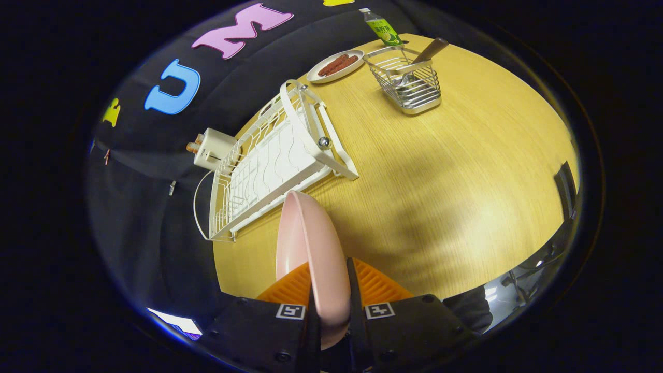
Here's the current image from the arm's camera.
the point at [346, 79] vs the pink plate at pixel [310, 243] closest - The pink plate at pixel [310, 243]
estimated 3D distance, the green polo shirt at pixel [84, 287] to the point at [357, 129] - Not in frame
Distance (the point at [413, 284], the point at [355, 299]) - 12 centimetres
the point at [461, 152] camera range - 16 centimetres
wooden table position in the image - [456, 176]
